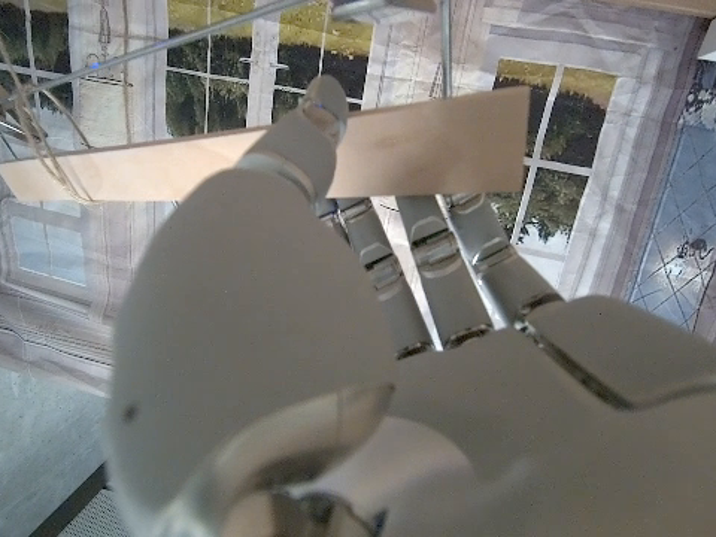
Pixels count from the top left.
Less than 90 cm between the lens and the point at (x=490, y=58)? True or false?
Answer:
true
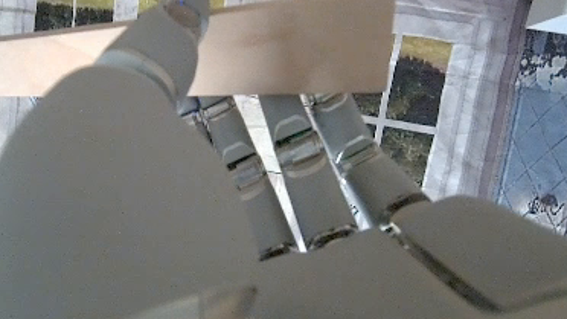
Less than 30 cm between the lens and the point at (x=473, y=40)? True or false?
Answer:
false
